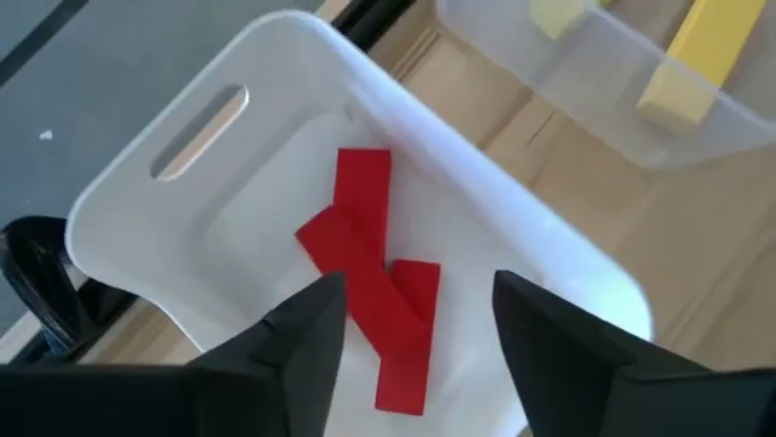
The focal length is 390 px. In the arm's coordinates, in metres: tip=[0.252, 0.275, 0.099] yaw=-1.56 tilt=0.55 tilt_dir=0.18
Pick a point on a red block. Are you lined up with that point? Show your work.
Red block: at (389, 322)
Going straight down, the gripper lands at: (430, 294)
Error right in the image ~ -0.020 m
Error up in the image ~ -0.014 m
Image right, in the arm's axes = (cos(yaw), sin(yaw)) = (cos(-1.56), sin(-1.56)) = (0.011, -1.000)
Image up, in the arm's axes = (-sin(yaw), cos(yaw)) = (1.000, 0.011)
Move = error right * image right + error up * image up = -0.020 * (0.011, -1.000) + (-0.014) * (1.000, 0.011) = (-0.014, 0.020) m
Goal = tip + move = (0.252, 0.275) + (-0.014, 0.020) = (0.238, 0.295) m
Length of the move = sqrt((-0.014)**2 + 0.020**2) = 0.024 m
Lined up (within 0.02 m)? 0.024 >= 0.02, so no
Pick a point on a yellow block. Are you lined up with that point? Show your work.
Yellow block: at (677, 101)
Going straight down, the gripper lands at: (430, 294)
Error right in the image ~ 0.104 m
Error up in the image ~ 0.077 m
Image right, in the arm's axes = (cos(yaw), sin(yaw)) = (cos(-1.56), sin(-1.56)) = (0.011, -1.000)
Image up, in the arm's axes = (-sin(yaw), cos(yaw)) = (1.000, 0.011)
Move = error right * image right + error up * image up = 0.104 * (0.011, -1.000) + 0.077 * (1.000, 0.011) = (0.078, -0.103) m
Goal = tip + move = (0.252, 0.275) + (0.078, -0.103) = (0.330, 0.172) m
Length of the move = sqrt(0.078**2 + (-0.103)**2) = 0.129 m
Lined up (within 0.02 m)? 0.129 >= 0.02, so no
